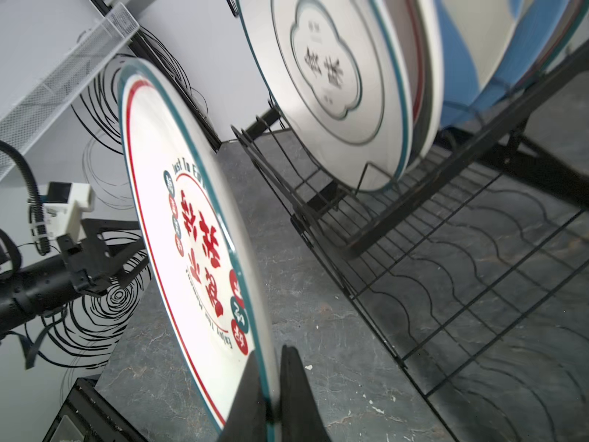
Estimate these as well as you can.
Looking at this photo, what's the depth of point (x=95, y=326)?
approx. 57 cm

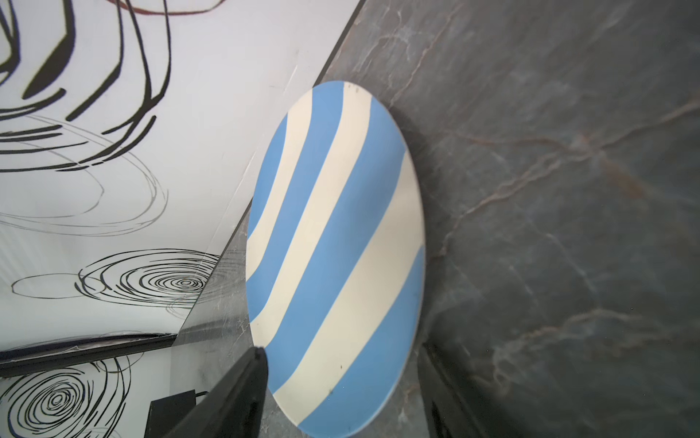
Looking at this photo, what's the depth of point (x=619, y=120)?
approx. 6 cm

